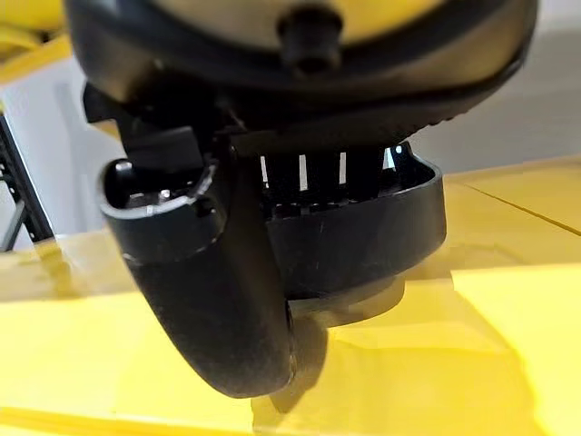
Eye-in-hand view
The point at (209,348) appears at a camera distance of 6.9 cm.
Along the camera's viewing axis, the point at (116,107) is 5.9 cm out.
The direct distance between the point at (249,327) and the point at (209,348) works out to 1.1 cm.
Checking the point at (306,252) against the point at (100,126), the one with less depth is the point at (100,126).
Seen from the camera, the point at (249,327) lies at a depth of 6.9 cm.
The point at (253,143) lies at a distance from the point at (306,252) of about 4.9 cm.
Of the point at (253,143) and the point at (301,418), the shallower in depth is the point at (253,143).
